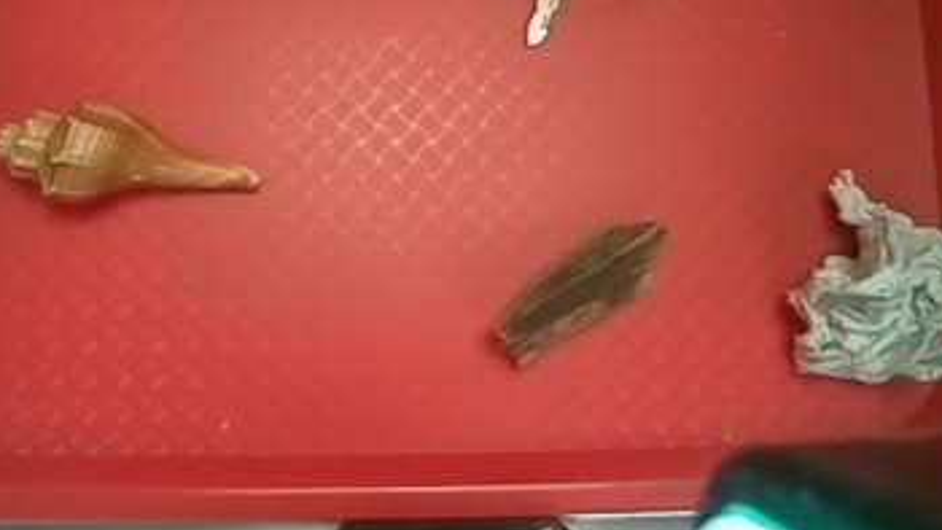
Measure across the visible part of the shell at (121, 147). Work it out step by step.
Real size ≈ 2.4 cm
Endpoints: (119, 111), (124, 189)
Apparent size = √((124 - 119)² + (189 - 111)²) = 78 px
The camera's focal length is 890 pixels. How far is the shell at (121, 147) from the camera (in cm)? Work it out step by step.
Depth = focal length × real size / apparent size = 890 × 2.4 / 78 = 27.4 cm
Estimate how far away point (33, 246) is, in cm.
29.1
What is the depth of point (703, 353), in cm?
29.3
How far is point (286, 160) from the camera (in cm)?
29.5
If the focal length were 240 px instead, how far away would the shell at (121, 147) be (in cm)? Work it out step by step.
Depth = focal length × real size / apparent size = 240 × 2.4 / 78 = 7.4 cm
